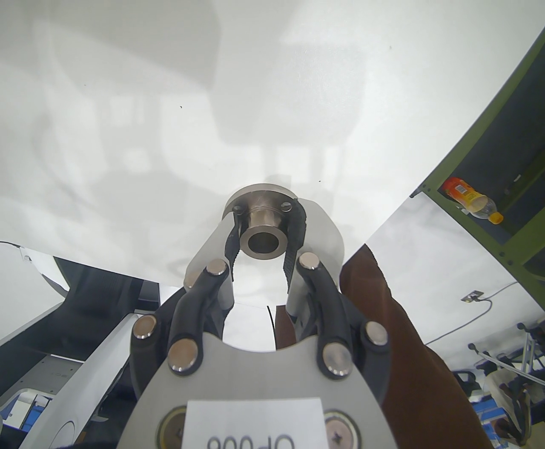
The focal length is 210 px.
[INFO] depth order the spot at (465, 378) vs the spot at (49, 172) - farther: spot at (465, 378)
[INFO] distance camera to the bushing located at (262, 244) (centimeters): 13.1
[INFO] the spot at (411, 218) to the spot at (440, 13) depth separation (centimeters): 85.5
[INFO] distance camera to the spot at (98, 115) (centimeters): 10.2
